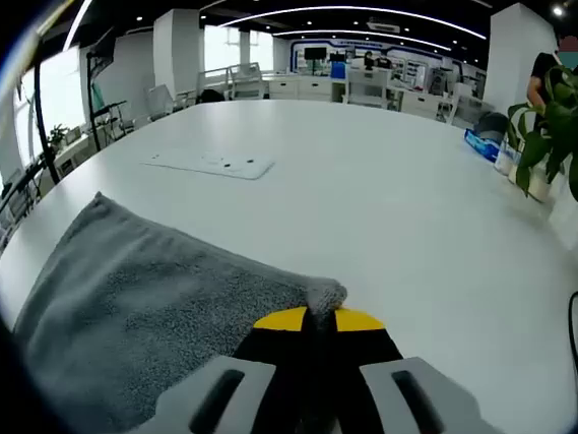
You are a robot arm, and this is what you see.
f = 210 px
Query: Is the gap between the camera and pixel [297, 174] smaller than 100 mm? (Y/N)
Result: N
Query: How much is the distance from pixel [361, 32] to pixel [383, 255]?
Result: Somewhere around 6996 mm.
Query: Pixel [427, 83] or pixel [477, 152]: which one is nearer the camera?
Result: Pixel [477, 152], by the look of it.
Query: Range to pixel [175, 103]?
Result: Pixel [175, 103] sits about 2920 mm away.
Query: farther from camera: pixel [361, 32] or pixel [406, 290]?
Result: It would be pixel [361, 32].
